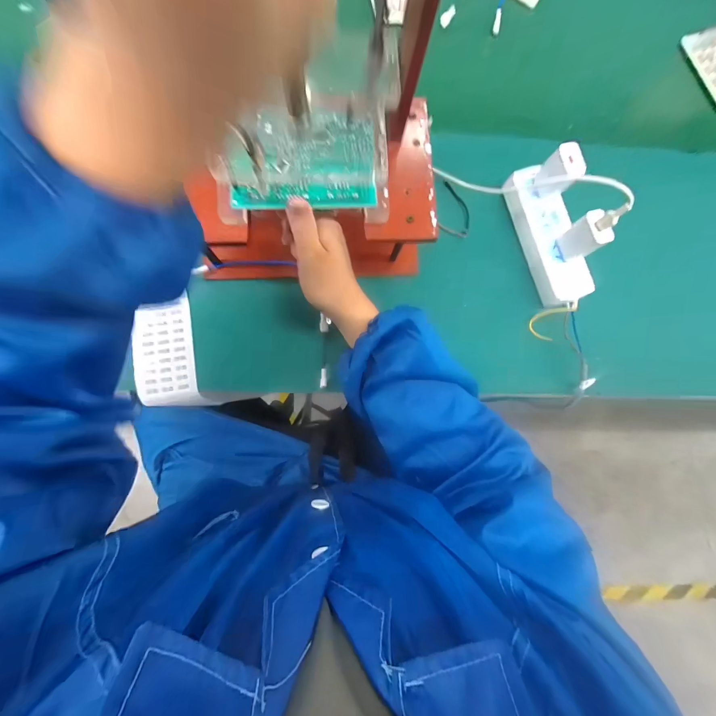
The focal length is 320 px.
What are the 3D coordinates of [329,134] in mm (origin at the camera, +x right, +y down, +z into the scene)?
(-26, -201, 287)

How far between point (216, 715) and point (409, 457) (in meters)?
0.243

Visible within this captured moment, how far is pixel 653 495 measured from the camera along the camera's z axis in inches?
43.84

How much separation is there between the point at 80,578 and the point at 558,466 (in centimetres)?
130.9

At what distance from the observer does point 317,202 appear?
28.6cm

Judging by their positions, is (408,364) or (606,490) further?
(606,490)

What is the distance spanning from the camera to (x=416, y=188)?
0.314 metres

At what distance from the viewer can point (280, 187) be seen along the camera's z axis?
0.928 ft

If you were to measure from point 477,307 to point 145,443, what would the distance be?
53.2 centimetres

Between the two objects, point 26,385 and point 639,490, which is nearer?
point 26,385

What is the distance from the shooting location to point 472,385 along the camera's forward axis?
0.347m

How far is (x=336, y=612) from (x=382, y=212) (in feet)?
1.002

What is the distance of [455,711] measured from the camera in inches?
5.98

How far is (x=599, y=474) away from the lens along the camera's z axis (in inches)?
43.30

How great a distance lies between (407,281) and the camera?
530 mm

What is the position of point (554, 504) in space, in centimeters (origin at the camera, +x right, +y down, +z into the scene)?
(17.9, 13.3, 29.2)

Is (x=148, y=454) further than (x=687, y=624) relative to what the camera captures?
No

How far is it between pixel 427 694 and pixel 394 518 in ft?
0.489

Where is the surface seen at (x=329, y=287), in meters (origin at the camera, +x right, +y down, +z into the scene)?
(-0.027, -0.066, 0.303)

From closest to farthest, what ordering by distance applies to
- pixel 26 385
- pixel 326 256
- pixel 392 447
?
pixel 26 385 < pixel 326 256 < pixel 392 447

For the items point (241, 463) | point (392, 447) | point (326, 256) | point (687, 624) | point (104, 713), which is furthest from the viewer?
point (687, 624)

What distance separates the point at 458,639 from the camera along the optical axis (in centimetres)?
18.5

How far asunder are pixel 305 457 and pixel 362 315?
0.848 feet
